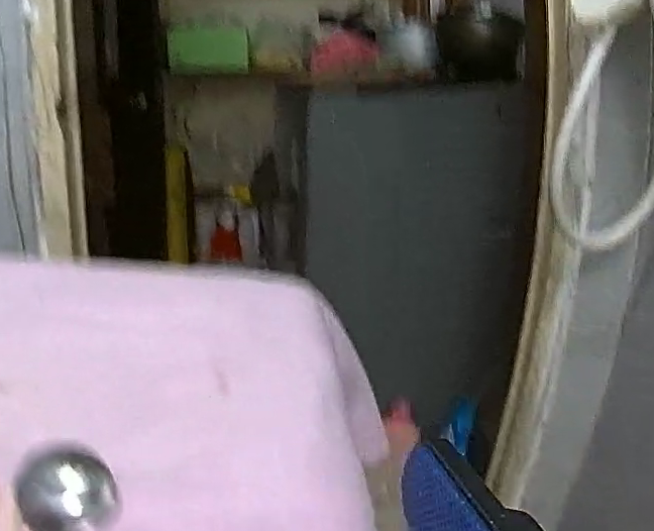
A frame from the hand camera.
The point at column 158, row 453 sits 0.29 m from the camera.
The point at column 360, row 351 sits 1.28 m from the camera.
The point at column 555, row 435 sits 0.94 m from the camera.
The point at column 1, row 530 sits 0.22 m from the camera.
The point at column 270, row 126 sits 2.02 m from the camera.
